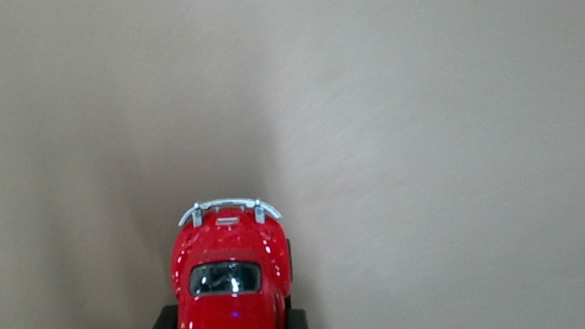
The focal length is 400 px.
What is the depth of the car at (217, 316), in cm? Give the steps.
Physical size ~ 3.8 cm
Endpoints: (178, 316), (285, 316)
Size in the image = 285 - 178 = 107 px
Depth = focal length * physical size / size in the image = 400 * 3.8 / 107 = 14.2 cm
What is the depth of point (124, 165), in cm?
17.9
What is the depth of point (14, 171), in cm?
17.8
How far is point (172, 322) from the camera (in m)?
0.144
